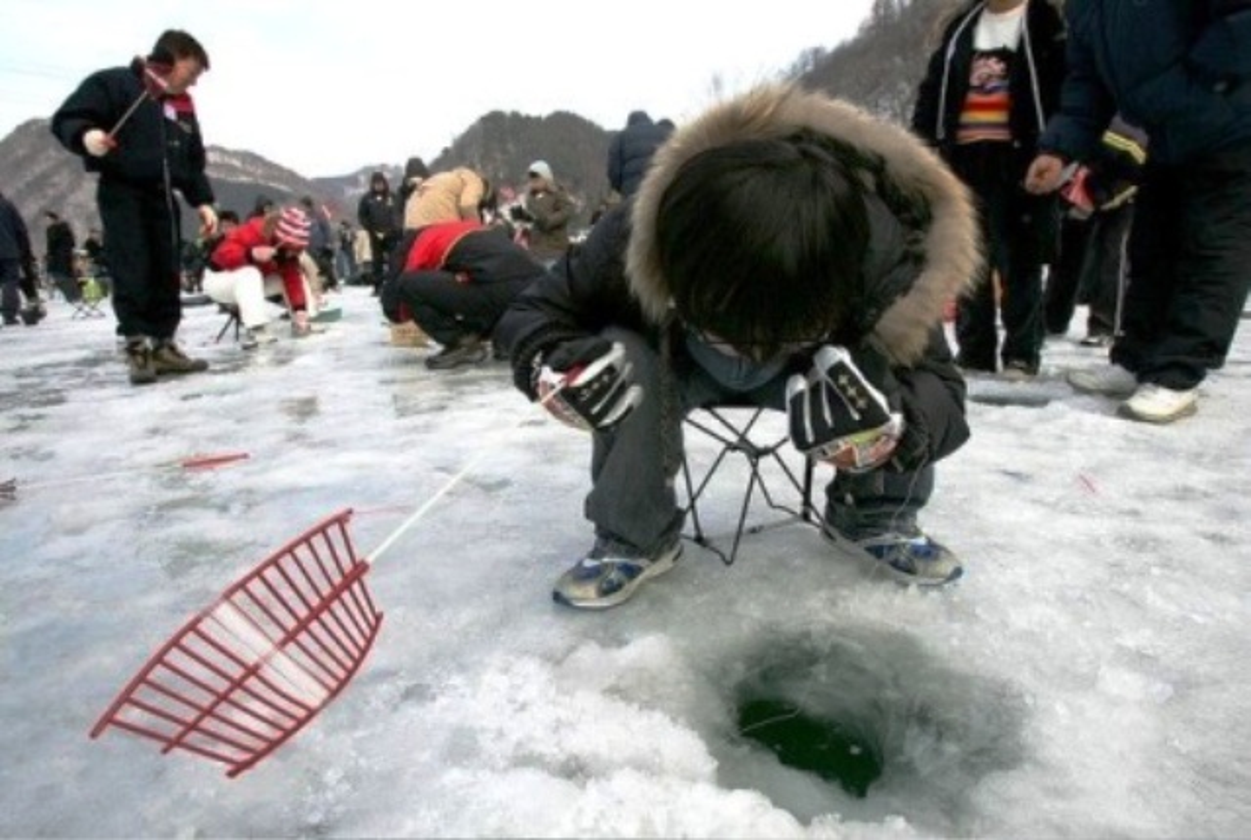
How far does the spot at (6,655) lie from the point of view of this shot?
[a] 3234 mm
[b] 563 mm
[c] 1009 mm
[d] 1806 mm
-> [d] 1806 mm
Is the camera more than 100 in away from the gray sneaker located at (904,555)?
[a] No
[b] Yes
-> [a] No
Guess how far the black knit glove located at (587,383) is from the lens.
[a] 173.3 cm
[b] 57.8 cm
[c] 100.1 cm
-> [a] 173.3 cm
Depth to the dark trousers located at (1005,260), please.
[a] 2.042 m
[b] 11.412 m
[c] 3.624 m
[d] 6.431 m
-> [c] 3.624 m
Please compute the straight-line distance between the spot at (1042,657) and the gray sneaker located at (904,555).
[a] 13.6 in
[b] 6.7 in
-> [a] 13.6 in
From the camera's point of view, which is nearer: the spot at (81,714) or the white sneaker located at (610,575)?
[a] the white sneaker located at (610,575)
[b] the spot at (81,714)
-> [b] the spot at (81,714)
